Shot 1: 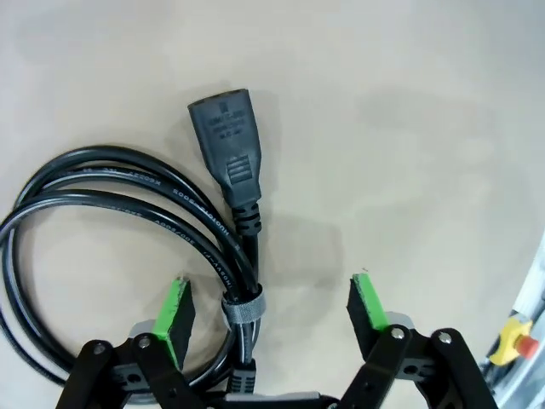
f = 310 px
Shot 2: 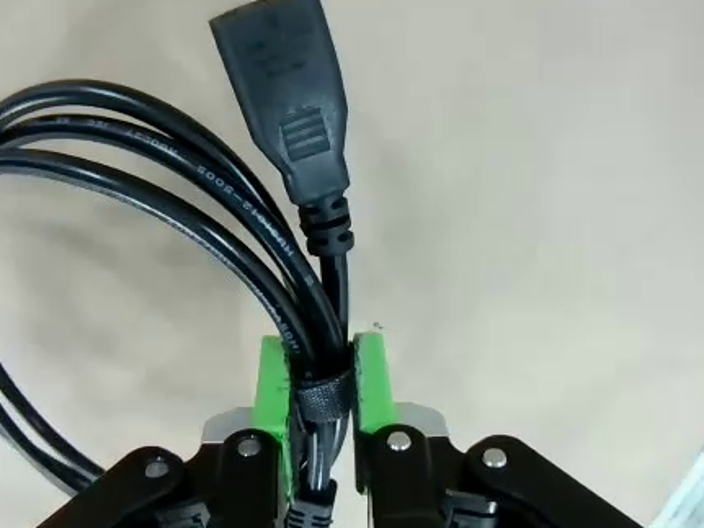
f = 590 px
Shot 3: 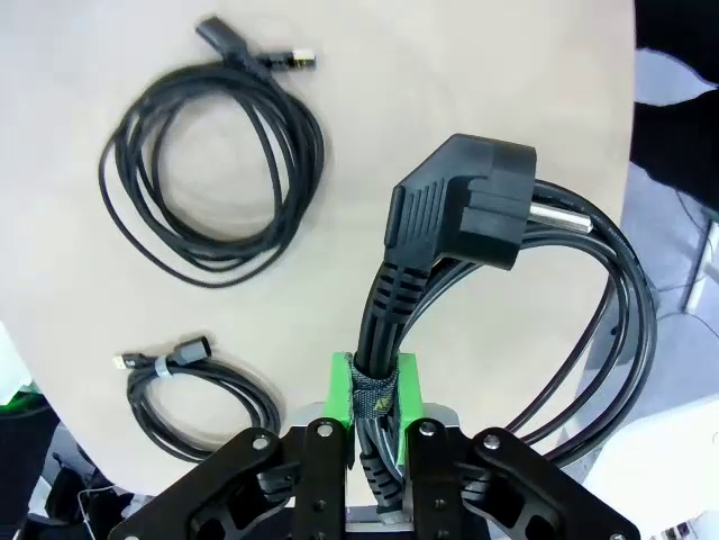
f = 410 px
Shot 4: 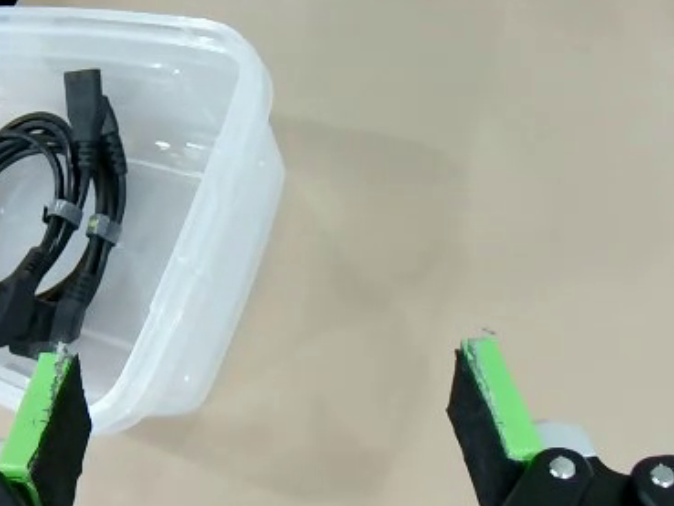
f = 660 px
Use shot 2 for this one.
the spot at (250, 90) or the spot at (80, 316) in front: The spot at (250, 90).
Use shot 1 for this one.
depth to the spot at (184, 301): 5.1 inches.
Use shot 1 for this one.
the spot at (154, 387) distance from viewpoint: 3.0 inches.
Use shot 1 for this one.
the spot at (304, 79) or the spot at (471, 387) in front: The spot at (471, 387).
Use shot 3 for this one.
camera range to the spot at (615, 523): 2.5 inches.
